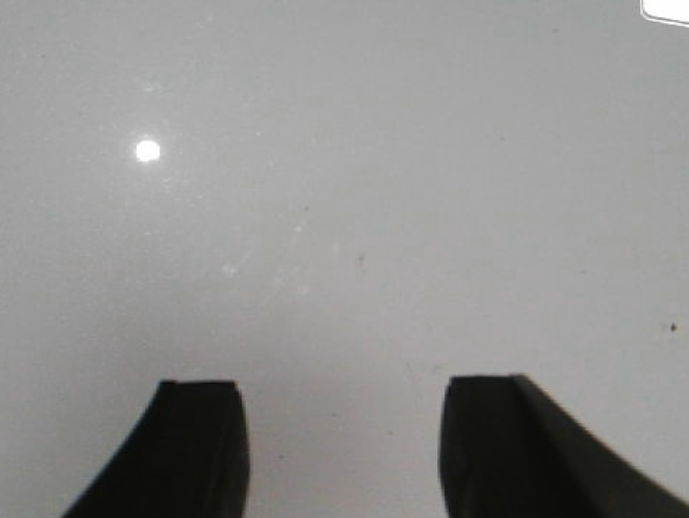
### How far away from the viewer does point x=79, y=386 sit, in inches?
12.0in

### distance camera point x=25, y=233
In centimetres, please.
33.0cm

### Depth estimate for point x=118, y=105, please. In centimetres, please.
36.4cm

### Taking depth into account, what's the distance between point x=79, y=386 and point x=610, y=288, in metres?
0.250m

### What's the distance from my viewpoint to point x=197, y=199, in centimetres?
34.6cm

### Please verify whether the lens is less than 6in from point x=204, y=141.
No

